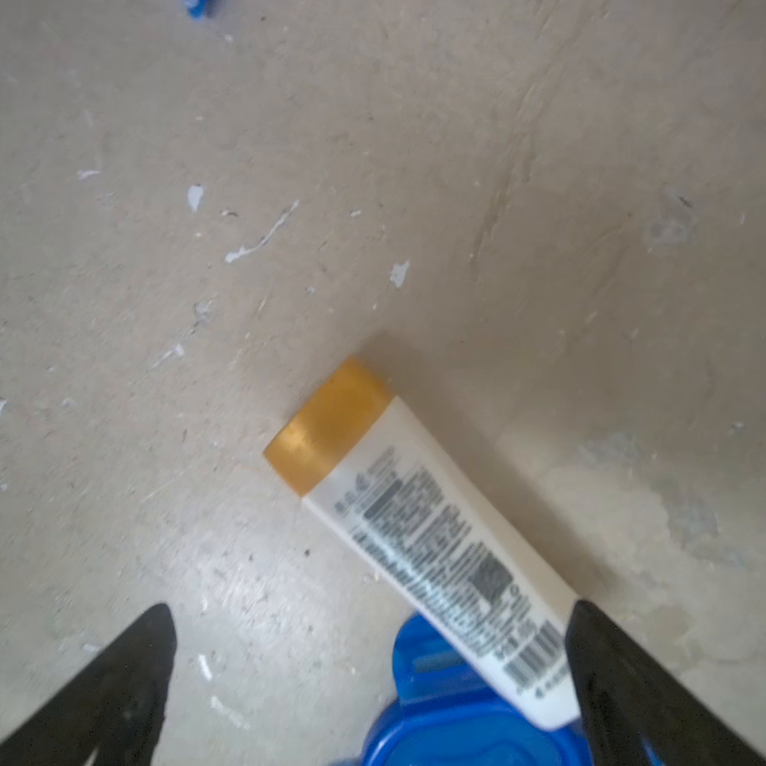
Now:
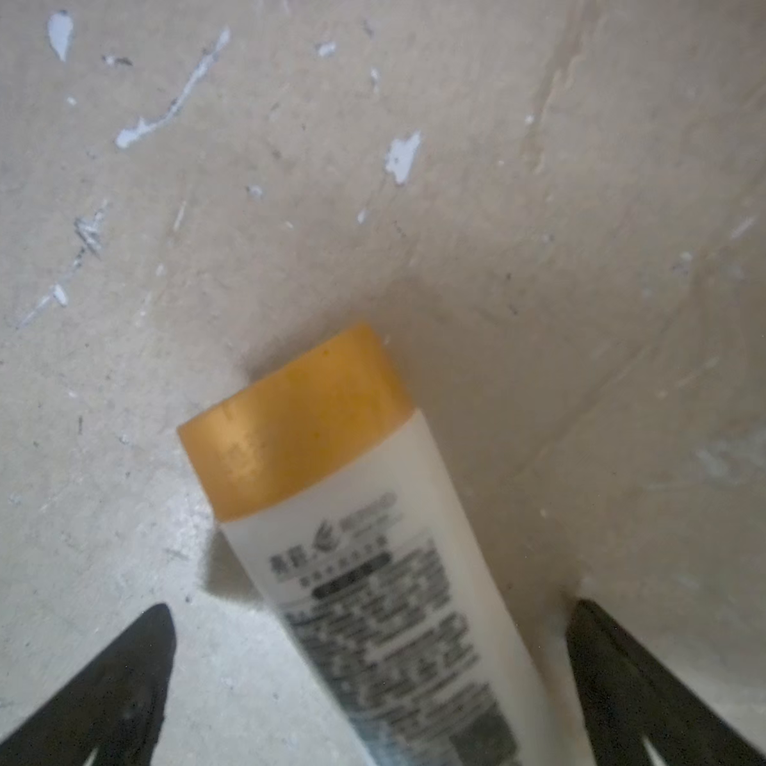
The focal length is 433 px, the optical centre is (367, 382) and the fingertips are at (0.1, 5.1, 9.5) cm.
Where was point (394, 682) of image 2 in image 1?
[425, 554]
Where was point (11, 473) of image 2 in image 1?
[130, 470]
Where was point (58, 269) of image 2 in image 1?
[179, 334]
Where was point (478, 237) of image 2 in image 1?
[443, 319]
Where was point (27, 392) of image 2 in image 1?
[149, 413]
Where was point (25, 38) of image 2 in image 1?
[172, 198]
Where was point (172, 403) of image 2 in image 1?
[249, 420]
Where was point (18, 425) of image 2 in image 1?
[140, 436]
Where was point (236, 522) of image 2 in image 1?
[308, 494]
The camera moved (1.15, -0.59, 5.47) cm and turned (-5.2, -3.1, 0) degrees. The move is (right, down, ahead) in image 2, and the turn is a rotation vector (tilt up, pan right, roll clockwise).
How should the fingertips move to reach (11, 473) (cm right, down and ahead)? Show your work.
In image 1: (130, 470)
Lens distortion: small
Corrected for the turn = (130, 470) rotated by (5.2, 3.1, 0) degrees = (163, 428)
Disparity in x = 163 − 11 = 152 px
Pixels from centre = 163 − 367 = -204 px
Depth = (focal length × move right − pixels from centre × move ahead) / disparity = (433 × 1.15 − (-204) × 5.47) / 152 = (497.95 − (-1115.88)) / 152 = 1613.83 / 152 = 10.6 cm
Right of the camera = (x − centre x) × depth / focal length = (11 − 367) × 10.6 / 433 = -8.7 cm
Down from the camera = (y − centre y) × depth / focal length = (473 − 382) × 10.6 / 433 = 2.2 cm
From the fingertips = (right, down, depth) − fingertips = (-8.7, 2.2, 10.6) − (0.1, 5.1, 9.5) = (-8.8, -2.9, 1.1) cm
Would closing now pinch that exact spot? no
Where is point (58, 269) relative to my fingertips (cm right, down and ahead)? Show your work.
In image 1: (179, 334)
Lens distortion: small
Corrected for the turn = (179, 334) rotated by (5.2, 3.1, 0) degrees = (204, 295)
Disparity in x = 204 − 58 = 146 px
Pixels from centre = 204 − 367 = -163 px
Depth = (focal length × move right − pixels from centre × move ahead) / disparity = (433 × 1.15 − (-163) × 5.47) / 146 = (497.95 − (-891.61)) / 146 = 1389.56 / 146 = 9.5 cm
Right of the camera ≈ -6.8 cm
Down from the camera ≈ -2.3 cm
From the fingertips = (right, down, depth) − fingertips = (-6.8, -2.3, 9.5) − (0.1, 5.1, 9.5) = (-6.9, -7.4, 0.0) cm
Would closing now pinch that exact spot? no
